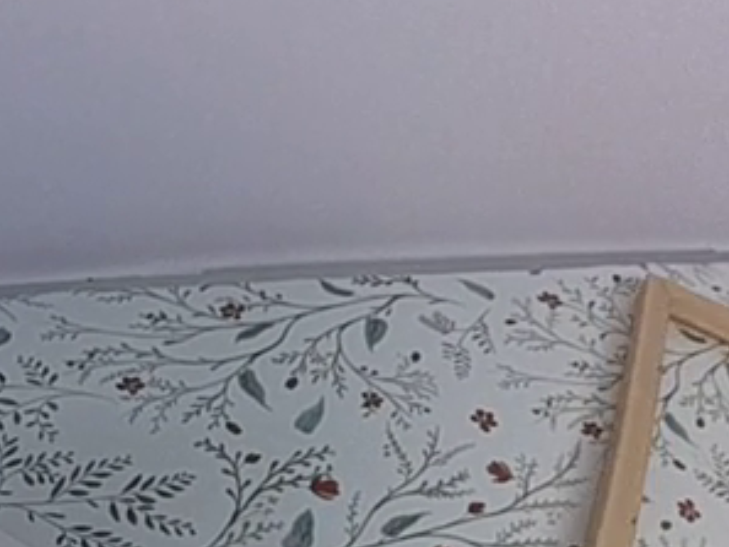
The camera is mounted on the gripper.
- Along the viewing direction, how far away is the spot at column 303, row 518? In millimetres, please.
- 419 millimetres.
- What's the depth to the spot at column 713, row 33? In millimetres, please.
- 587 millimetres.
- Farther one, the spot at column 45, row 435 or the spot at column 381, row 150?
- The spot at column 381, row 150.
- Under 1200 millimetres from the camera, the spot at column 126, row 116?
- Yes.
- Please determine how far apart the spot at column 617, row 432 and the spot at column 126, row 116 are. In millimetres, please.
- 359 millimetres.
- Work out how far the spot at column 617, row 432 is from the camera's viewpoint. In millimetres, please.
- 508 millimetres.
- Next, the distance between the spot at column 381, row 150 and the spot at column 295, row 383. In millimetres, please.
- 170 millimetres.
- Tell me how far into the scene the spot at column 295, row 383 sits, measured from the camera. In millimetres, please.
- 495 millimetres.
